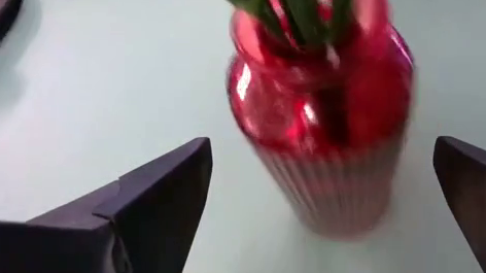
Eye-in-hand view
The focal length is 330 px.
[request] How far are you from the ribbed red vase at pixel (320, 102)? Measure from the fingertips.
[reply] 2.8 cm
